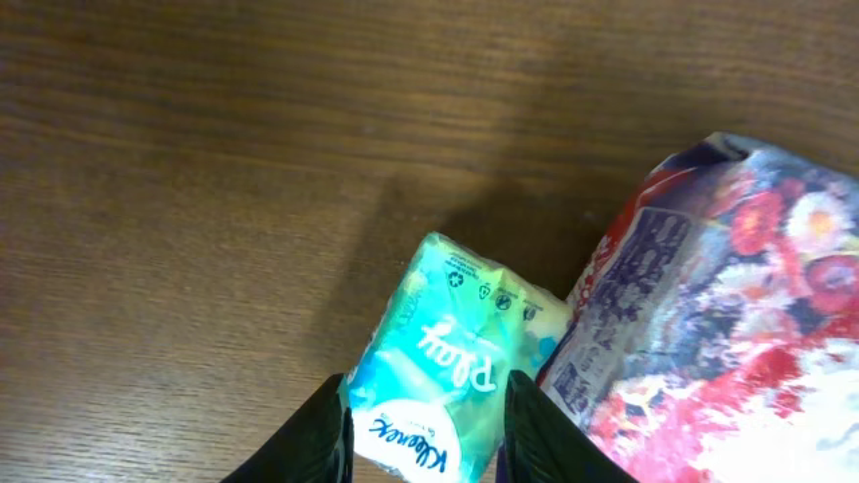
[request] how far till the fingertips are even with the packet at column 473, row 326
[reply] 0.034 m
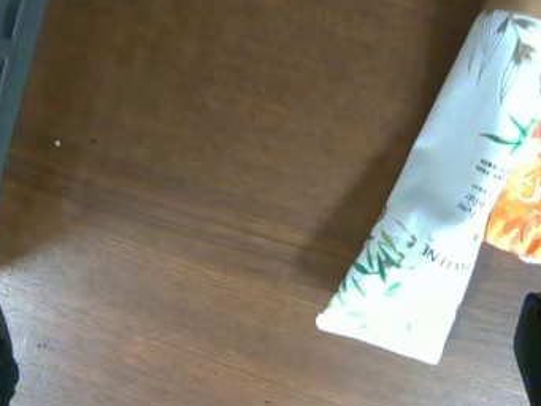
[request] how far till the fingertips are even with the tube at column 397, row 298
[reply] 0.130 m
